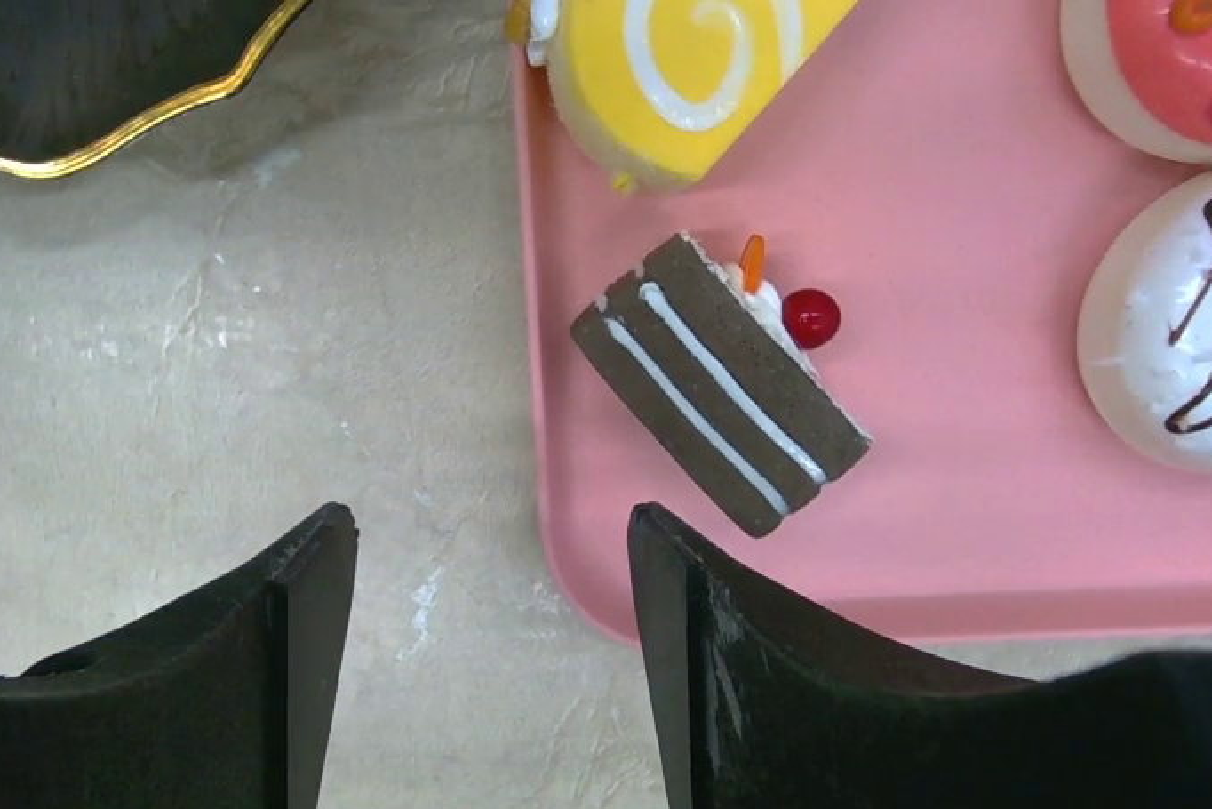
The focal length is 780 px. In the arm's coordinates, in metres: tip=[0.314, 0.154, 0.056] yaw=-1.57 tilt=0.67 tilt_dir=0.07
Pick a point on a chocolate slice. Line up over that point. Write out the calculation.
Chocolate slice: at (692, 356)
Where the gripper would land: (504, 451)
Gap right in the picture ≈ 0.042 m
Gap up in the picture ≈ 0.029 m
Picture right, in the arm's axes = (cos(yaw), sin(yaw)) = (cos(-1.57), sin(-1.57)) = (0.001, -1.000)
Picture up, in the arm's axes = (-sin(yaw), cos(yaw)) = (1.000, 0.001)
Move = gap right × picture right + gap up × picture up = 0.042 × (0.001, -1.000) + 0.029 × (1.000, 0.001) = (0.029, -0.042) m
Goal = tip + move = (0.314, 0.154) + (0.029, -0.042) = (0.343, 0.112) m
Distance to move = √(0.029² + (-0.042)²) = 0.051 m
Lined up to begin with (within 0.02 m)? 0.051 ≥ 0.02, so no
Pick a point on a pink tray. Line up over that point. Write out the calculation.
Pink tray: at (932, 182)
Where the gripper would land: (504, 451)
Gap right in the picture ≈ 0.102 m
Gap up in the picture ≈ 0.068 m
Picture right, in the arm's axes = (cos(yaw), sin(yaw)) = (cos(-1.57), sin(-1.57)) = (0.001, -1.000)
Picture up, in the arm's axes = (-sin(yaw), cos(yaw)) = (1.000, 0.001)
Move = gap right × picture right + gap up × picture up = 0.102 × (0.001, -1.000) + 0.068 × (1.000, 0.001) = (0.068, -0.102) m
Goal = tip + move = (0.314, 0.154) + (0.068, -0.102) = (0.382, 0.052) m
Distance to move = √(0.068² + (-0.102)²) = 0.123 m
Lined up to begin with (within 0.02 m)? 0.123 ≥ 0.02, so no
